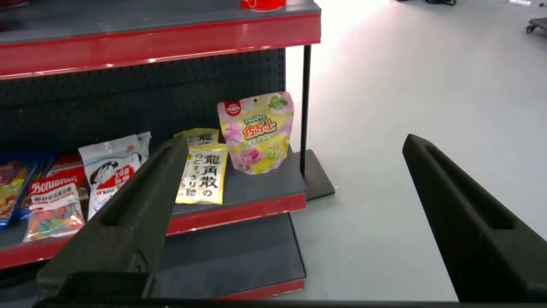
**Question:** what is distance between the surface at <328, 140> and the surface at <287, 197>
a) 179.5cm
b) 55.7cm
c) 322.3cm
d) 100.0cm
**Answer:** d

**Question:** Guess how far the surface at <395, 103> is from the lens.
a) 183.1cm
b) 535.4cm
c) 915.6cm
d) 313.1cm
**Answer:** a

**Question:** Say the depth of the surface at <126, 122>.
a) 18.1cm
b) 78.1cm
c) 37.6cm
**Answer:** b

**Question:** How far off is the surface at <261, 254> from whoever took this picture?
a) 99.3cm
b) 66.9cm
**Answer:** a

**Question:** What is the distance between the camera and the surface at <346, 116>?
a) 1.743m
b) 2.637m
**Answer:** a

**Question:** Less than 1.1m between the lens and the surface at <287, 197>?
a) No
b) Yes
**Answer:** b

